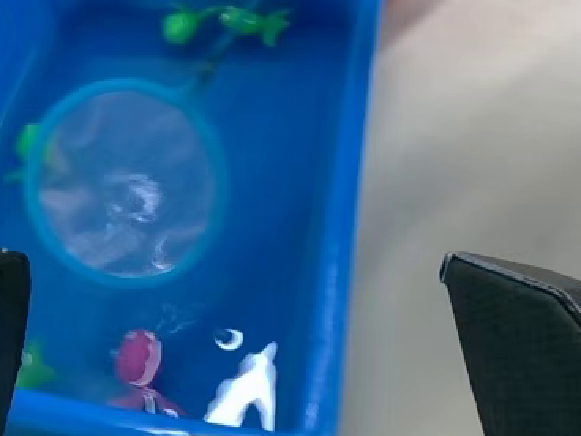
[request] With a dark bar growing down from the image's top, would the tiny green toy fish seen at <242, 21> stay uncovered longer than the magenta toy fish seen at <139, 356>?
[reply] no
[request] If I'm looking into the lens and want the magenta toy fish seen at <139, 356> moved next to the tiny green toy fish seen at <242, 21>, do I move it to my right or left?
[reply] left
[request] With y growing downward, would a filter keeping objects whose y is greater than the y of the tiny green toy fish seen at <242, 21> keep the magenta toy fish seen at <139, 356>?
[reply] yes
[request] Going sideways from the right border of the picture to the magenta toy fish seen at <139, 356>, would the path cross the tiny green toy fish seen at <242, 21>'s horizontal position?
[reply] yes
